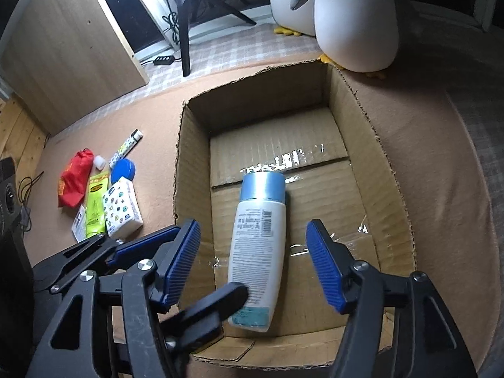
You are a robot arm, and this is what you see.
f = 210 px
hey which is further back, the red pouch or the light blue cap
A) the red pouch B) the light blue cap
A
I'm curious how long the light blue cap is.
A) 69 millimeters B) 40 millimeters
B
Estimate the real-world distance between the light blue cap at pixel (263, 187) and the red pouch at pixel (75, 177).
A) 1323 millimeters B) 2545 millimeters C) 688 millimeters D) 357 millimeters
D
